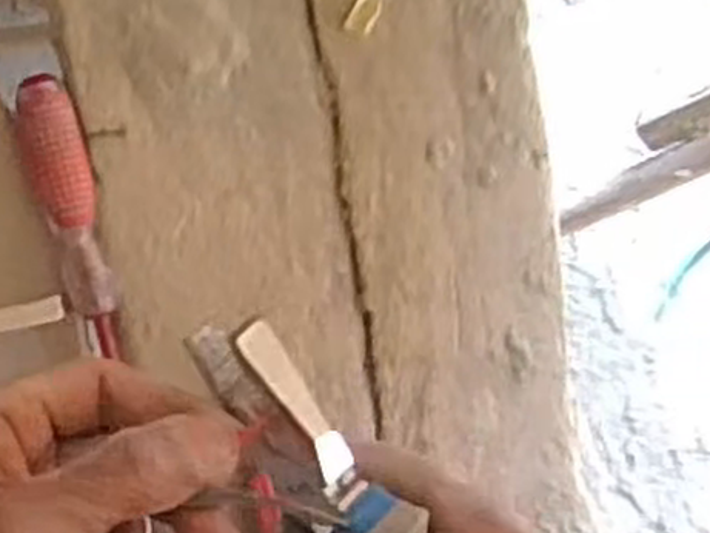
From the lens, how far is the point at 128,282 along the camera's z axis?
1.386ft

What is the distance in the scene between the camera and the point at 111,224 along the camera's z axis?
422mm

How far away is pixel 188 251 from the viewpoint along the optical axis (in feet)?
1.41

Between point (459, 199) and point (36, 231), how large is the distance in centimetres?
15.8

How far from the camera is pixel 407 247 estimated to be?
447 mm

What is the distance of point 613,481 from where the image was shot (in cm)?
171.1

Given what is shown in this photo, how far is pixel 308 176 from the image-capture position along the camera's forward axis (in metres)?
0.44

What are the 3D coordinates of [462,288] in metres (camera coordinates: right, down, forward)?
(0.038, 0.009, 0.453)

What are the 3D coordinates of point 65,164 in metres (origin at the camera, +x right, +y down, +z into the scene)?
(-0.103, -0.036, 0.406)

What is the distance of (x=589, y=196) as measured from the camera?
1500mm

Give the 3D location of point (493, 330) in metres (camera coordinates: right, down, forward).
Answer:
(0.050, 0.025, 0.457)

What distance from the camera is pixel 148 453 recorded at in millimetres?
293

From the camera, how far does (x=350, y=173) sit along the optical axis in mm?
444
